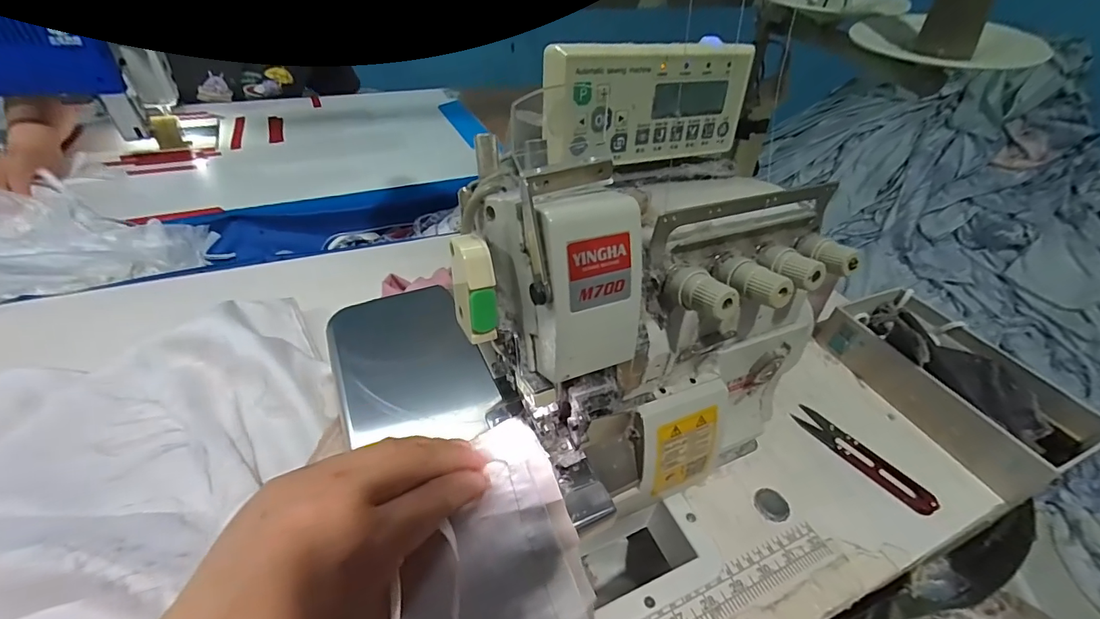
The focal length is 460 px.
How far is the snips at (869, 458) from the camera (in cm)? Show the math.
Endpoints: (799, 407), (938, 509)
Real span ≈ 15.1 cm
Span in pixels = √((938 - 799)² + (509 - 407)²) = 172 px
Distance = focal length · real span / span in pixels = 460 · 15.1 / 172 = 40.4 cm
